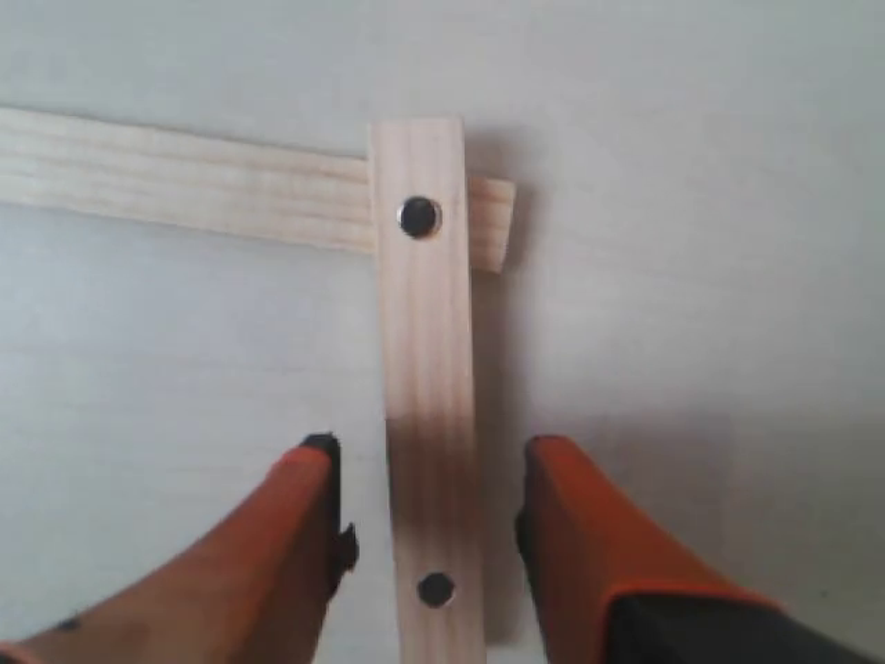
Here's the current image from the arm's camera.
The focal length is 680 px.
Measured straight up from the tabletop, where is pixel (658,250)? Pixel (658,250) is 0.0 centimetres above the tabletop.
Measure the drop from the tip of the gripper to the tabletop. The tool tip's height over the tabletop is 2.2 centimetres.
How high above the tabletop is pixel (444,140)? Measured up from the tabletop, pixel (444,140) is at 2.0 centimetres.
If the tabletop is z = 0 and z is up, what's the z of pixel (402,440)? Relative to the tabletop, the height of pixel (402,440) is 2.4 centimetres.
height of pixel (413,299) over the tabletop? Pixel (413,299) is 2.0 centimetres above the tabletop.
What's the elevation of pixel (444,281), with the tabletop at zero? Relative to the tabletop, the height of pixel (444,281) is 2.0 centimetres.
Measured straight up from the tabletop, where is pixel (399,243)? Measured up from the tabletop, pixel (399,243) is at 1.9 centimetres.
